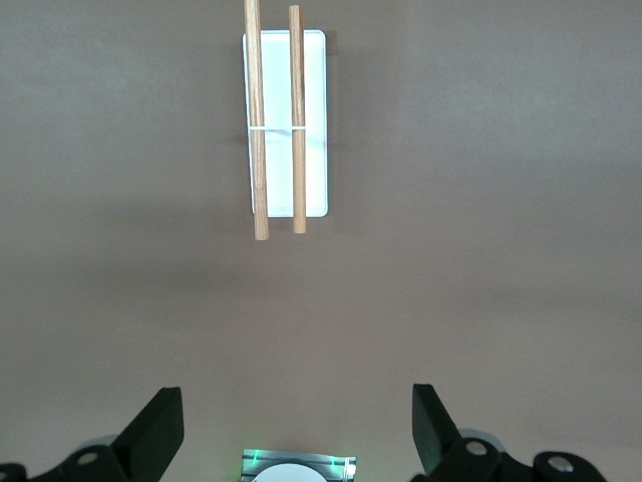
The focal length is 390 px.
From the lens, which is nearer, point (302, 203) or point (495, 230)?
point (302, 203)

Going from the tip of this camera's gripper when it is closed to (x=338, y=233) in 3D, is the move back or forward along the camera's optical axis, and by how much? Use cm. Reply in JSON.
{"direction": "forward", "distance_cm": 39.6}

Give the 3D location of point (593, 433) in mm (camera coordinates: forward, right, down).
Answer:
(643, 449, 313)

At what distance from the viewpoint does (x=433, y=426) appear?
0.388 feet

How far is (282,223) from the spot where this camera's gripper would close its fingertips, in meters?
0.408

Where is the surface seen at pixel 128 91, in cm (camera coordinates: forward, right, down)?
(51.3, -26.0, -20.4)

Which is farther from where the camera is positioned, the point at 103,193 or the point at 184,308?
the point at 184,308

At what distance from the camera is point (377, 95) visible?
511 mm

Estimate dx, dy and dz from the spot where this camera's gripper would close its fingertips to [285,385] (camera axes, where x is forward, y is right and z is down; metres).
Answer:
(0.461, -0.052, 0.163)

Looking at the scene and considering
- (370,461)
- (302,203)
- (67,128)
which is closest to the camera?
(302,203)

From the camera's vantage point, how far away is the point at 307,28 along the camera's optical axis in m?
0.491

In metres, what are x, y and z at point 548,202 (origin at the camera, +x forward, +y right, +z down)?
(0.545, 0.316, -0.061)

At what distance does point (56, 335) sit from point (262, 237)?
0.423 meters

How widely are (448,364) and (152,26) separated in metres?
0.637

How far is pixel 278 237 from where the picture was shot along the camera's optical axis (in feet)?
1.847

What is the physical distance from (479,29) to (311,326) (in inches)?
18.40

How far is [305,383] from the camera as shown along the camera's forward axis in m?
0.624

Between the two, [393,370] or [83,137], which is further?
[393,370]

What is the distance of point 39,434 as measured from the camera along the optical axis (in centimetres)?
65.2

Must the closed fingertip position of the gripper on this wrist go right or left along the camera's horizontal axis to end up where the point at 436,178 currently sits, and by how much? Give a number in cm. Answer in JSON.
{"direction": "right", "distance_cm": 16.7}

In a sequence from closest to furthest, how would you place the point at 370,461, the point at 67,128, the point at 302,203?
the point at 302,203 < the point at 67,128 < the point at 370,461

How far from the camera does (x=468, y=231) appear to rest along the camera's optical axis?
0.558 metres

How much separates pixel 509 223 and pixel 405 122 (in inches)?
8.18

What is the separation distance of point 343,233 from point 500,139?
0.815 feet

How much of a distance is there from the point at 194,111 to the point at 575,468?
1.769ft

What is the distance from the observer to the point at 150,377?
623 mm

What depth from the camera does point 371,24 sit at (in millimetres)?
490
